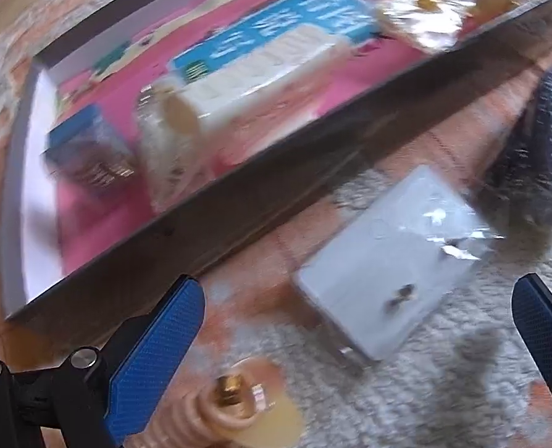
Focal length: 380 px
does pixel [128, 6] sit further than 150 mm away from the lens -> Yes.
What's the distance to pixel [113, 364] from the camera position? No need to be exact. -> 76 mm.
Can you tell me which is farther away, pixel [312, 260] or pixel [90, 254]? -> Pixel [90, 254].
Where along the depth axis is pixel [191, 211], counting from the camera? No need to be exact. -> 114 mm.
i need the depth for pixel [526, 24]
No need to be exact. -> 119 mm.
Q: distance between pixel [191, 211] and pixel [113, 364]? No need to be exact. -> 53 mm.
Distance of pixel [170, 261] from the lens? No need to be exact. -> 127 mm.
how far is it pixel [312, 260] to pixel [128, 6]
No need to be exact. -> 249 mm.
